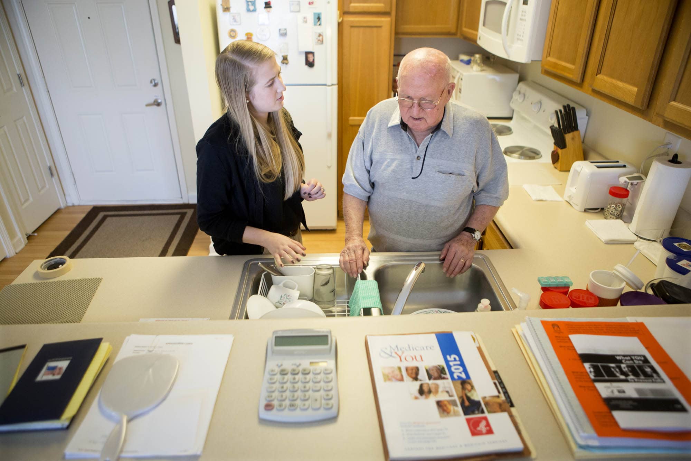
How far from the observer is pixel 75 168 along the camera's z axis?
3.66 meters

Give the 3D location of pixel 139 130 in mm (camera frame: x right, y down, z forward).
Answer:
(-1728, -836, 3578)

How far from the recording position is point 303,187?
61.9 inches

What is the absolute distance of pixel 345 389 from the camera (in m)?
0.78

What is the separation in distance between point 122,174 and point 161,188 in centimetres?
33

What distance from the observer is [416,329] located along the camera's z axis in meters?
0.90

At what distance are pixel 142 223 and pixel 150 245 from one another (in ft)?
1.26

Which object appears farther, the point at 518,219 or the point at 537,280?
the point at 518,219

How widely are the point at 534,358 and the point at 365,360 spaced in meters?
0.33

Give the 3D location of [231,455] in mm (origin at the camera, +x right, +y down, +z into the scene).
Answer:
(-180, 355, 673)

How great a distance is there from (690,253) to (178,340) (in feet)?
4.48

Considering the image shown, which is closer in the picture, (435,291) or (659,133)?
(435,291)

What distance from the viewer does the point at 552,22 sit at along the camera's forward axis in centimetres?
188

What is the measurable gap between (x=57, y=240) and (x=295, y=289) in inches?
113

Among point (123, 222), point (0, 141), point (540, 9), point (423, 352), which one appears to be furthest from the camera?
point (123, 222)

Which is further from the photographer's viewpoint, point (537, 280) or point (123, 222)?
point (123, 222)

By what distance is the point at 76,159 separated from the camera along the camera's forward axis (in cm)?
363

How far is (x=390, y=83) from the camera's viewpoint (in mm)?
3129

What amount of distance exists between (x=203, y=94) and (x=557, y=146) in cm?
217

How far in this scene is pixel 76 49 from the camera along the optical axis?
3270 mm

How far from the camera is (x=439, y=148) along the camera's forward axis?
1.44 m

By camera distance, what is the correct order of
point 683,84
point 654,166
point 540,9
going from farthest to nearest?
point 540,9, point 654,166, point 683,84

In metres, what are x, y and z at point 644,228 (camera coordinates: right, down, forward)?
(1.11, -0.01, 1.59)
